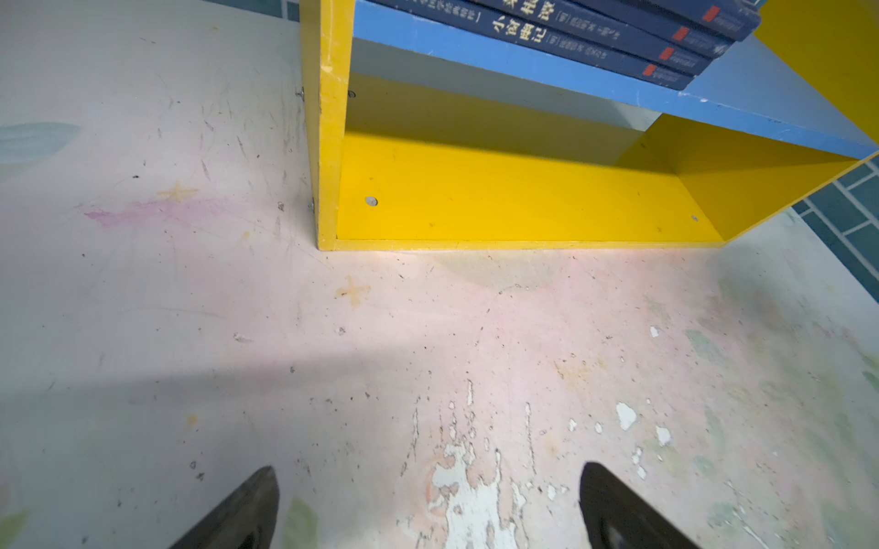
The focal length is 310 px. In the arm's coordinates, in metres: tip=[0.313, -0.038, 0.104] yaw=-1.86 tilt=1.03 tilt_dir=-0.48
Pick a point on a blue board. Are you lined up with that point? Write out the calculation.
Blue board: at (749, 96)
Going straight down, the gripper lands at: (373, 488)
Error right in the picture ≈ 0.227 m
Error up in the picture ≈ 0.227 m
Picture right, in the arm's axes = (cos(yaw), sin(yaw)) = (cos(-1.86), sin(-1.86)) = (-0.285, -0.958)
Picture up, in the arm's axes = (-sin(yaw), cos(yaw)) = (0.958, -0.285)
Move = error right · picture right + error up · picture up = 0.227 · (-0.285, -0.958) + 0.227 · (0.958, -0.285) = (0.153, -0.282) m
New position = tip + move = (0.313, -0.038) + (0.153, -0.282) = (0.466, -0.320) m
Distance to move = √(0.153² + (-0.282)²) = 0.321 m
Lined up (within 0.02 m)? 0.321 ≥ 0.02, so no
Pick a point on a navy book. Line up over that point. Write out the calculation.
Navy book: at (581, 50)
Going straight down, the gripper lands at: (373, 488)
Error right in the picture ≈ 0.056 m
Error up in the picture ≈ 0.160 m
Picture right, in the arm's axes = (cos(yaw), sin(yaw)) = (cos(-1.86), sin(-1.86)) = (-0.285, -0.958)
Picture up, in the arm's axes = (-sin(yaw), cos(yaw)) = (0.958, -0.285)
Move = error right · picture right + error up · picture up = 0.056 · (-0.285, -0.958) + 0.160 · (0.958, -0.285) = (0.137, -0.099) m
New position = tip + move = (0.313, -0.038) + (0.137, -0.099) = (0.450, -0.137) m
Distance to move = √(0.137² + (-0.099)²) = 0.169 m
Lined up already (within 0.02 m)? 0.169 ≥ 0.02, so no
